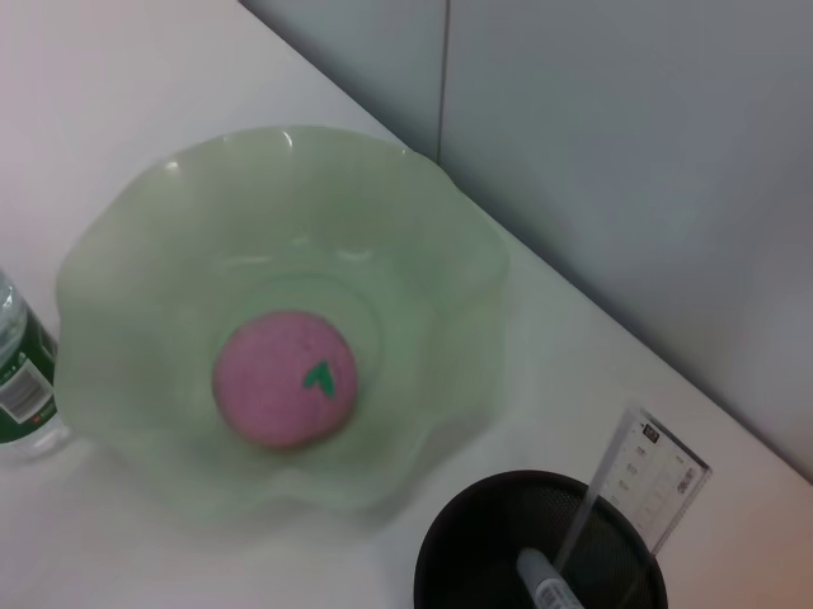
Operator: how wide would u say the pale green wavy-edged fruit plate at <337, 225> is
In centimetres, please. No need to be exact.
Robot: 20 centimetres.
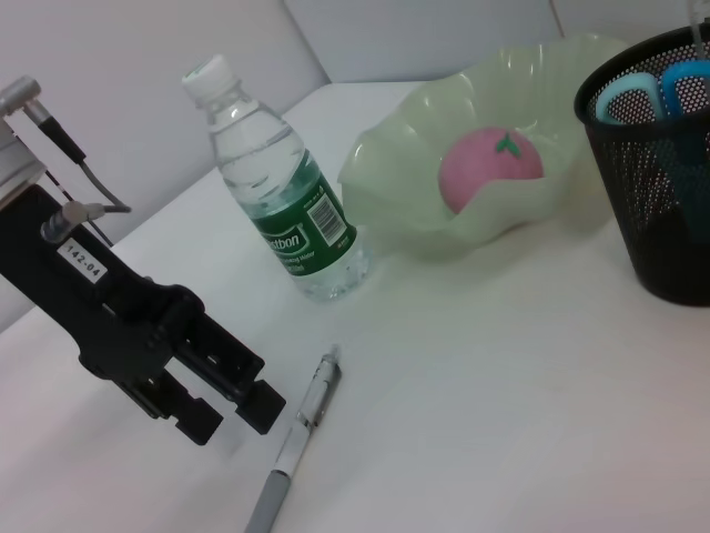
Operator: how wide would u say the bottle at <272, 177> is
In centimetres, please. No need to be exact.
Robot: 6 centimetres.
